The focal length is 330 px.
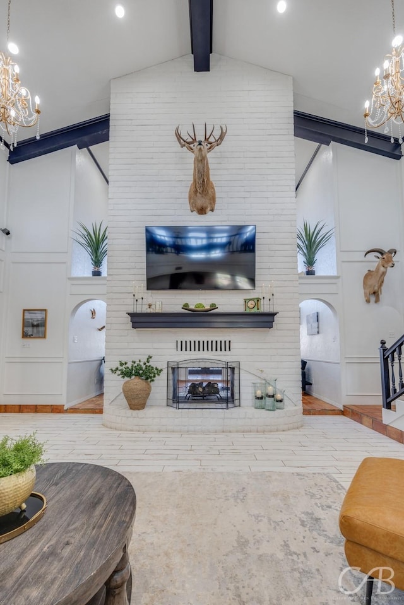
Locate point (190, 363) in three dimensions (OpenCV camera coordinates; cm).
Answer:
(-17, 94, 516)

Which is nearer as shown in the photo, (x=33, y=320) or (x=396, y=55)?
(x=396, y=55)

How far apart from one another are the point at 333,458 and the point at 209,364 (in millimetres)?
2160

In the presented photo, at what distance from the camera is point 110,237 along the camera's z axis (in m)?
5.43

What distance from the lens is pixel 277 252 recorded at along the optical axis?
5.33 meters

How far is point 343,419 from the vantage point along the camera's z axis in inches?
213

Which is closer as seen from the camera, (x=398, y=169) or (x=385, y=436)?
(x=385, y=436)

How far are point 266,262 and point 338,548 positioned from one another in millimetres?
3951

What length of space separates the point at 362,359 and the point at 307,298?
4.65ft

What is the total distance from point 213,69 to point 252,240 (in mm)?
3091

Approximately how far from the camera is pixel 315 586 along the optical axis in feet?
5.52

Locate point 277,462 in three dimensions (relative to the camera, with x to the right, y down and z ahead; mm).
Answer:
(787, 1666, 3469)

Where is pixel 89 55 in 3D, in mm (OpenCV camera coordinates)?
(-1728, -3786, 5102)

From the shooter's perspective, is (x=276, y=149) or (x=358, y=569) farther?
(x=276, y=149)

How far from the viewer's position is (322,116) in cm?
609

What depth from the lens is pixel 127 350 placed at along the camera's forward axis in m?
5.21

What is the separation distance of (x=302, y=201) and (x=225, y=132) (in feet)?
13.7

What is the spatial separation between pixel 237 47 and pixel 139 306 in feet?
14.7

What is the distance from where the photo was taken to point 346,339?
19.4ft

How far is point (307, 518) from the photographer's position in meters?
2.34

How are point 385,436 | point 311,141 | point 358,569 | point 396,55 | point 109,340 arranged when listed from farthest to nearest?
point 311,141 > point 109,340 > point 385,436 > point 396,55 > point 358,569

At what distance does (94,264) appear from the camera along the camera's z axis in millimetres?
6551

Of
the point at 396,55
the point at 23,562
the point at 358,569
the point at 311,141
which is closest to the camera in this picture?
the point at 23,562
